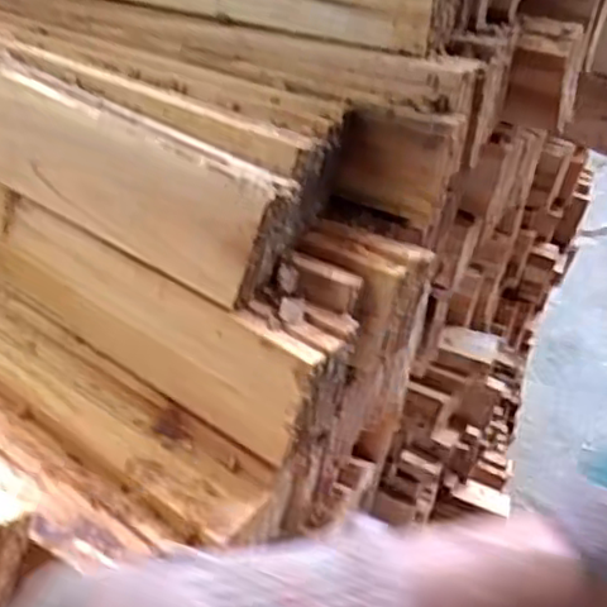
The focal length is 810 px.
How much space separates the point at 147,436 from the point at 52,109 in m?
0.22

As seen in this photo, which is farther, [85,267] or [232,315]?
[85,267]

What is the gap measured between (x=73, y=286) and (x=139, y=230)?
0.07m

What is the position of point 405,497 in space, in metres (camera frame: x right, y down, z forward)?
(0.111, 0.213, 0.909)

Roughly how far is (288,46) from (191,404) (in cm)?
26.3

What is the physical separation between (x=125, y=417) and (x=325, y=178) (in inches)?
7.74

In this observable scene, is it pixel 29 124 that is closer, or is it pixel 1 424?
pixel 1 424

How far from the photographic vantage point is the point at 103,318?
0.52 metres

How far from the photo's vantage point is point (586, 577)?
0.823ft

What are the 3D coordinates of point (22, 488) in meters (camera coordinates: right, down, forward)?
(-0.148, 0.097, 0.421)

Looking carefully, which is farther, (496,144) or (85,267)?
(496,144)

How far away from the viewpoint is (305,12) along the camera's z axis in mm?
562

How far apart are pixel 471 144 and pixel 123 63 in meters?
0.26

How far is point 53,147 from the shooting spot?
0.50 metres

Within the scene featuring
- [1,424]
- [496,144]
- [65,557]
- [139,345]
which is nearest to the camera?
[65,557]

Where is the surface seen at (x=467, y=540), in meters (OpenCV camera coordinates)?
(0.050, 0.073, 0.258)

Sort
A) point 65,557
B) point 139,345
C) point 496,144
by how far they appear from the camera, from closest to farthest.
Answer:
point 65,557
point 139,345
point 496,144

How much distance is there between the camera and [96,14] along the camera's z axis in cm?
63.9

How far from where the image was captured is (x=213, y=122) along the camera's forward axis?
499mm

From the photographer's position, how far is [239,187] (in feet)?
1.47

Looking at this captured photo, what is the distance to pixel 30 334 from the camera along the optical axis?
0.53 m

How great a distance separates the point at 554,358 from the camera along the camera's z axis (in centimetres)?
240.8

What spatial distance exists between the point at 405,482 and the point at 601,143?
0.42 m
